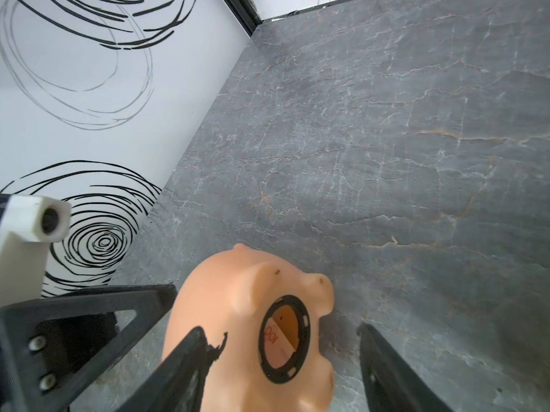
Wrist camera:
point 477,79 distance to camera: 18.3 centimetres
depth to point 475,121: 17.3 centimetres
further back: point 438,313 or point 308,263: point 308,263
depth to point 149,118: 46.8 centimetres
